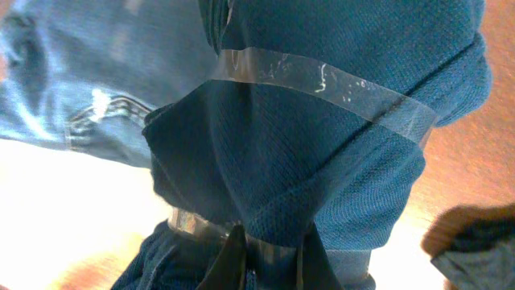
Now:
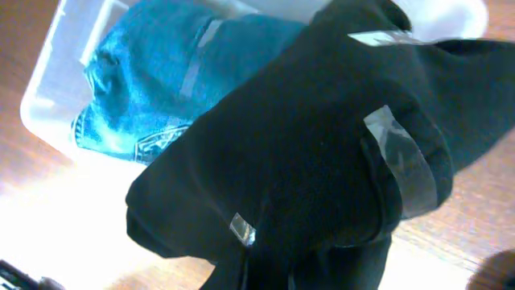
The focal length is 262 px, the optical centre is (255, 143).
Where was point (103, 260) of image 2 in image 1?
[50, 255]
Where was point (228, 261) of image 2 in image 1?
on the gripper
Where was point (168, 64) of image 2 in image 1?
[90, 23]
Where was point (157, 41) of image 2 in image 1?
out of view
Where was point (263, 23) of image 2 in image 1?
out of view
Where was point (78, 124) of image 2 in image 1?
out of view
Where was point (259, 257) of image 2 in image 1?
on the gripper
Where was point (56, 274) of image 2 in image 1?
out of view
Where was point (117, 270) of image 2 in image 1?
[68, 263]
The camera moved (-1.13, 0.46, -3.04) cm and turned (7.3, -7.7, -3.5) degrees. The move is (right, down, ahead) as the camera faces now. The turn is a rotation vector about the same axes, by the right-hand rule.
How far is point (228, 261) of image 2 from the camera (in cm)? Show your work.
Same point in image 1: it moves with the camera, so can't triangulate
Depth by eye ≈ 6.8 cm
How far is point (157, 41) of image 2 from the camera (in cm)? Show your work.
Same point in image 1: out of view, so can't triangulate
Depth by eye ≈ 29.6 cm
